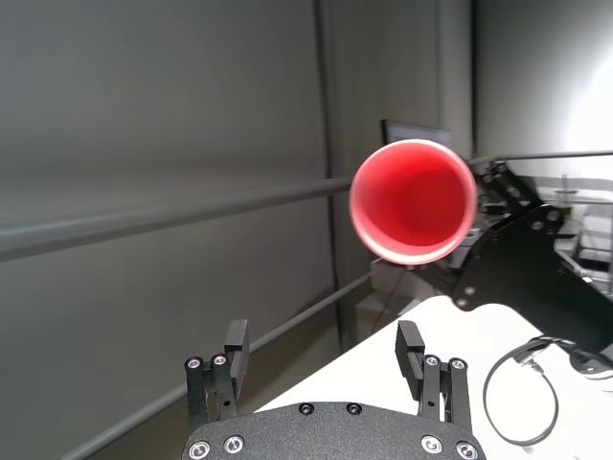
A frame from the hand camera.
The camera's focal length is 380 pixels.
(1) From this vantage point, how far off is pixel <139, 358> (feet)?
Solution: Approximately 2.7 feet.
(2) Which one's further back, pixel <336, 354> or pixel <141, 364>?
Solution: Pixel <336, 354> is the farther one.
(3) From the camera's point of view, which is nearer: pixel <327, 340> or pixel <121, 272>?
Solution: That's pixel <121, 272>.
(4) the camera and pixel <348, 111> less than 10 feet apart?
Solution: yes
